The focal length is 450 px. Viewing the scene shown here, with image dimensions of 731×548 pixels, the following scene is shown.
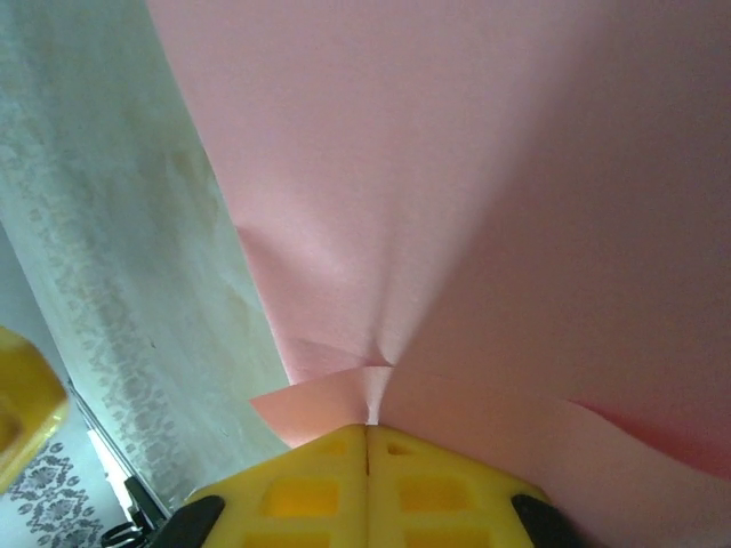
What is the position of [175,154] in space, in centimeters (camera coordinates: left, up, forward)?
(4.8, 3.1, 11.2)

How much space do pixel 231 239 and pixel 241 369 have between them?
45 mm

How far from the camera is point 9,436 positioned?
8.0 centimetres

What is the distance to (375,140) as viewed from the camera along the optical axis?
6.4cm

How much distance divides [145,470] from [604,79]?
41.9 cm

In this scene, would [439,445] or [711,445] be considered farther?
[439,445]

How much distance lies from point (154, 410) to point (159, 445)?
0.043m

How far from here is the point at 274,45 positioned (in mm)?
72

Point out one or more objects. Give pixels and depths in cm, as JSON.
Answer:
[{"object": "sheet", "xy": [458, 171], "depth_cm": 5.7}]

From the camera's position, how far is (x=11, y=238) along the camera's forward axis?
443mm

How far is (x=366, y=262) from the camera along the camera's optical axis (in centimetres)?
7.5

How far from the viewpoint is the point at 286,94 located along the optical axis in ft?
0.244

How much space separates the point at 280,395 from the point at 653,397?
8.5 cm

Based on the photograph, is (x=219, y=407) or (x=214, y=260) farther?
(x=219, y=407)

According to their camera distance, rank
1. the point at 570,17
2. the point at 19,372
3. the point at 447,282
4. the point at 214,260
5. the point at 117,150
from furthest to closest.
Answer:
1. the point at 117,150
2. the point at 214,260
3. the point at 19,372
4. the point at 447,282
5. the point at 570,17

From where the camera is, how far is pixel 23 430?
0.273 feet

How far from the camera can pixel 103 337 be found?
27.8 cm

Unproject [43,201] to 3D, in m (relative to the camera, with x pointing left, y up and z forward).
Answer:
(0.185, 0.045, 0.256)
